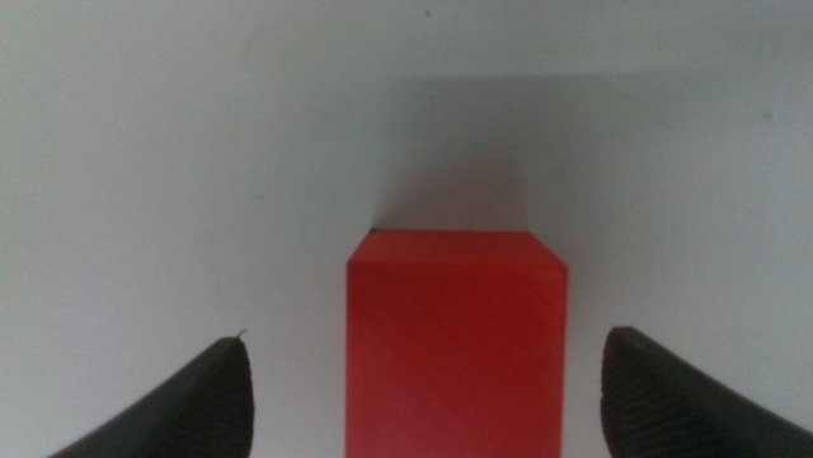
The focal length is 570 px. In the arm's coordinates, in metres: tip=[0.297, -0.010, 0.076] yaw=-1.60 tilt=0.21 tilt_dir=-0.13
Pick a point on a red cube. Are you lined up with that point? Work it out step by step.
Red cube: at (454, 344)
Spot straight below the gripper: (422, 353)
Offset right in the picture ≈ 0.007 m
Offset up in the picture ≈ 0.002 m
Picture right, in the arm's axes = (cos(yaw), sin(yaw)) = (cos(-1.60), sin(-1.60)) = (-0.029, -1.000)
Picture up, in the arm's axes = (-sin(yaw), cos(yaw)) = (1.000, -0.029)
Move = offset right · picture right + offset up · picture up = 0.007 · (-0.029, -1.000) + 0.002 · (1.000, -0.029) = (0.002, -0.007) m
New position = tip + move = (0.297, -0.010) + (0.002, -0.007) = (0.299, -0.017) m
Length of the move = √(0.002² + (-0.007)²) = 0.007 m
Lined up (within 0.02 m)? 0.007 < 0.02, so yes
